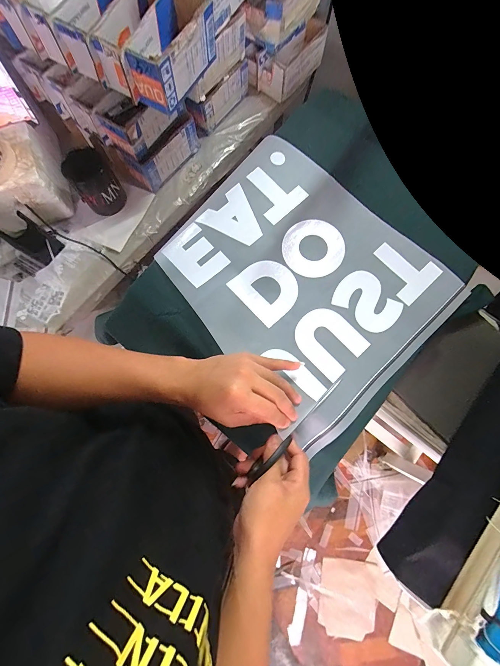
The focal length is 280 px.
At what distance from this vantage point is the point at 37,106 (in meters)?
0.578

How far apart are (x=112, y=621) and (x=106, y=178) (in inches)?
24.78

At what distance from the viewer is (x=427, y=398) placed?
501 mm

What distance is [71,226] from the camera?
0.615 m

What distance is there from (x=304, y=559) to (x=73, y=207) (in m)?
1.377

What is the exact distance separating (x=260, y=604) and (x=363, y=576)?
3.791 feet

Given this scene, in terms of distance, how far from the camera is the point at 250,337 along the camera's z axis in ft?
1.364

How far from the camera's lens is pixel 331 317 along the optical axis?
427mm

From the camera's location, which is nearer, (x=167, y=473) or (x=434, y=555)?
(x=167, y=473)

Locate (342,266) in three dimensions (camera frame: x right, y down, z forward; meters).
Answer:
(0.145, -0.104, 0.444)

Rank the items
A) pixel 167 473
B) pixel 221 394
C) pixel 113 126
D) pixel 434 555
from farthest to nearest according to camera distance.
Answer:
1. pixel 113 126
2. pixel 434 555
3. pixel 167 473
4. pixel 221 394

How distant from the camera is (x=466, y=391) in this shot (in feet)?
1.647

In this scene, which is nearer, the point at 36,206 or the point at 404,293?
the point at 404,293

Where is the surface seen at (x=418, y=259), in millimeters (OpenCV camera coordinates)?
(267, -116, 448)

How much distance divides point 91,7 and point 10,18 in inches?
4.94

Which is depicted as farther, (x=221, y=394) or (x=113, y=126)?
(x=113, y=126)

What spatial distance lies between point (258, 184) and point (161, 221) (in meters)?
0.251

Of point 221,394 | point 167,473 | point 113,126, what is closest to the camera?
point 221,394

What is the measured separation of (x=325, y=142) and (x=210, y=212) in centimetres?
22.7

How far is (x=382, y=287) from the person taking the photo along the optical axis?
437mm

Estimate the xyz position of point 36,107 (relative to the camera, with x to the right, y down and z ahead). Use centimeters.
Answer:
(-43.6, -46.1, 57.9)

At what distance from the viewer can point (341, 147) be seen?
18.85 inches

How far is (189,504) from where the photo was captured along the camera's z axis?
314mm
